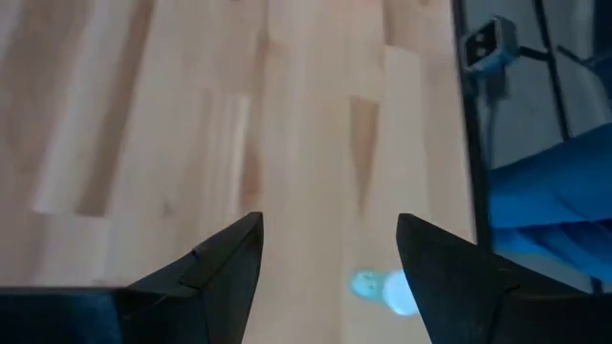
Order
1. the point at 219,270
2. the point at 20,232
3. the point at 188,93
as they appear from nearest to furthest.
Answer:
the point at 219,270 → the point at 20,232 → the point at 188,93

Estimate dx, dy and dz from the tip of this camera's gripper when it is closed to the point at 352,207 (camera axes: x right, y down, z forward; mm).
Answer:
(28, 9, 158)

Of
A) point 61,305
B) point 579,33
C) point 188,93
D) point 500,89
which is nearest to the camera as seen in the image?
point 61,305

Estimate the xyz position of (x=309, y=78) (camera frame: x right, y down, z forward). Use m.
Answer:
(0.001, -0.089, 0.286)

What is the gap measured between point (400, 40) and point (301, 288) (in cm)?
27.0

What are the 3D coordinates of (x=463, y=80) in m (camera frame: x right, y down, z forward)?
(0.171, -0.104, 0.338)

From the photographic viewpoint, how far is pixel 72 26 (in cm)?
23.5

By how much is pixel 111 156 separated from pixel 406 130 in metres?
0.255

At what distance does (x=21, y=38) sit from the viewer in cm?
22.3

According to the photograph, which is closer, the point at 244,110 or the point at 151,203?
the point at 151,203

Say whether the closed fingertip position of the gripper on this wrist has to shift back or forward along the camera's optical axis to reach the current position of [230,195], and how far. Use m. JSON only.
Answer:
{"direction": "forward", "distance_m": 0.130}

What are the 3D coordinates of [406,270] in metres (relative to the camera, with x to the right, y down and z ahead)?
(0.032, 0.031, 0.098)

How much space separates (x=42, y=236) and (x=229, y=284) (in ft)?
0.659

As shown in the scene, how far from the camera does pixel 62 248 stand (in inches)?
7.85

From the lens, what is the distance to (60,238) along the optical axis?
200mm

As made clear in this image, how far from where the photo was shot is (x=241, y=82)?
0.265 m

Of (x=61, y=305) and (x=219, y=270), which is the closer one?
(x=61, y=305)

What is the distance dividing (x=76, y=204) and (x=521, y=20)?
224.7 cm

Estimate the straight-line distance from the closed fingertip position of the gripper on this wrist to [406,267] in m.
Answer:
0.026

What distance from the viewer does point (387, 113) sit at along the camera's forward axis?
30.2 centimetres

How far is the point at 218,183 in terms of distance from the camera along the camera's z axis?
23.9 cm

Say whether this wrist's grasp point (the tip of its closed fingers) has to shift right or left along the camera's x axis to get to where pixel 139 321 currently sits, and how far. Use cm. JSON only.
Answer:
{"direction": "left", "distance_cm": 3.1}

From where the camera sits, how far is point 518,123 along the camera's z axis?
1.516m

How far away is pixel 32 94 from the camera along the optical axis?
0.709ft

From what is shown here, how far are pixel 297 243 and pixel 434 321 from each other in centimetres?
16.8

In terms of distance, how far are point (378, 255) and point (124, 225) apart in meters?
0.197

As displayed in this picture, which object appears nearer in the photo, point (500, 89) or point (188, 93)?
point (188, 93)
